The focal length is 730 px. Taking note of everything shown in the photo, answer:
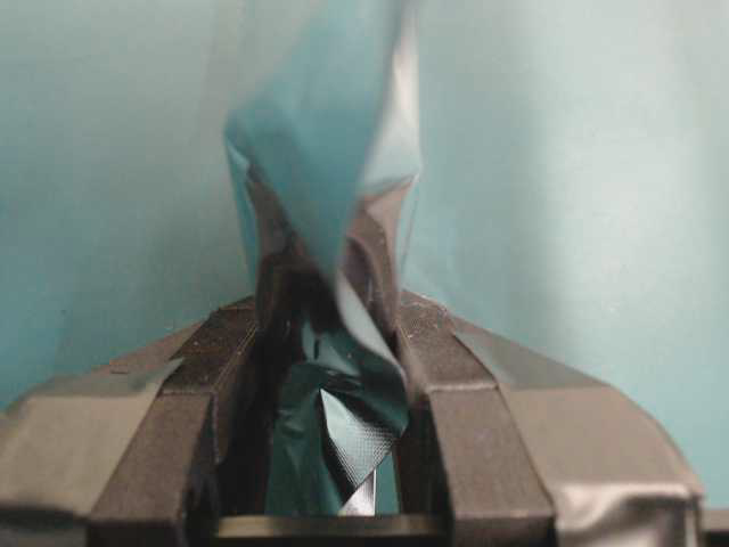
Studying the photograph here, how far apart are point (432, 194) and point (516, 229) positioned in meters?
0.021

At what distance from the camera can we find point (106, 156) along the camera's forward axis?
170 millimetres

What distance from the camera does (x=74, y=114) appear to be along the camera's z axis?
0.578 feet

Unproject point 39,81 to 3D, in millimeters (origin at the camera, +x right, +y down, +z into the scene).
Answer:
(-78, -47, 181)

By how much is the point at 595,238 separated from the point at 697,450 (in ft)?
0.159

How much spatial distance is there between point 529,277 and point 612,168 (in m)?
0.036

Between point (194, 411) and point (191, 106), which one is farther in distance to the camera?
point (191, 106)

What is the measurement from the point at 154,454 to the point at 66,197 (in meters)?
0.107

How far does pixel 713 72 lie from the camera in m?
0.180

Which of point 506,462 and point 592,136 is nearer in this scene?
point 506,462

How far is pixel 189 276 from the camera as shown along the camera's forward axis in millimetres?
156

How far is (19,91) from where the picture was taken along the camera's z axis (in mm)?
180

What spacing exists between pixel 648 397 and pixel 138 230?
113mm

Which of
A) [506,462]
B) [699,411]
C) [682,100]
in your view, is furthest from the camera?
[682,100]

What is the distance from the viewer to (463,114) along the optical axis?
175mm

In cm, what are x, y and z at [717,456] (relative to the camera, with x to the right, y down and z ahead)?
(7.1, 3.6, 13.9)

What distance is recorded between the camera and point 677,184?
16.6 centimetres

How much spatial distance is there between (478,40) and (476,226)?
0.055 m

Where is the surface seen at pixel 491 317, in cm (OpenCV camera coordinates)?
(3.0, 1.0, 15.2)

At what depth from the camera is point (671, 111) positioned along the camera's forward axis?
0.175 meters

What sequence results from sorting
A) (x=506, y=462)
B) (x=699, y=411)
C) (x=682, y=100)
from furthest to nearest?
(x=682, y=100) > (x=699, y=411) > (x=506, y=462)

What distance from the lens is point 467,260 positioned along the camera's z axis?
158mm

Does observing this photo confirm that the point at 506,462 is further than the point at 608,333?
No
